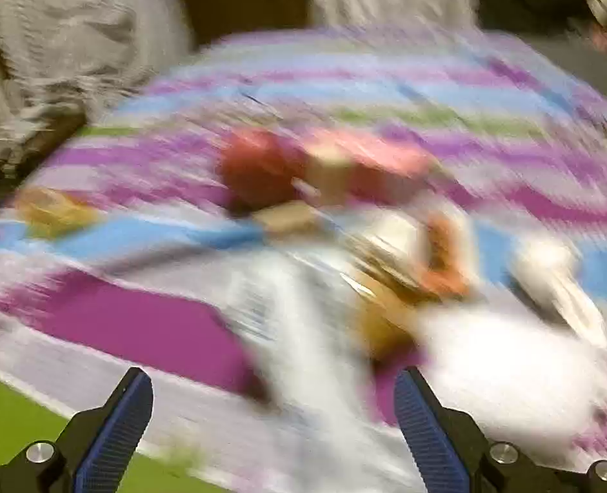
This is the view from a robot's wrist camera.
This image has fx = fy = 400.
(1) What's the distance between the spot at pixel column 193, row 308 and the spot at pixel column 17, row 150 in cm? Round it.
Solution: Around 115cm.
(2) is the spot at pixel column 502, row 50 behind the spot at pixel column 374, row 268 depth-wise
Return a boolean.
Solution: True
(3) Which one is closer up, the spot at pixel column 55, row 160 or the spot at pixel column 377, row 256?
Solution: The spot at pixel column 377, row 256.
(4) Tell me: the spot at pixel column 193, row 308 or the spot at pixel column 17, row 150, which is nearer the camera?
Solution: The spot at pixel column 193, row 308.
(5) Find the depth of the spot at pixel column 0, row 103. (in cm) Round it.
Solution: Around 113cm.
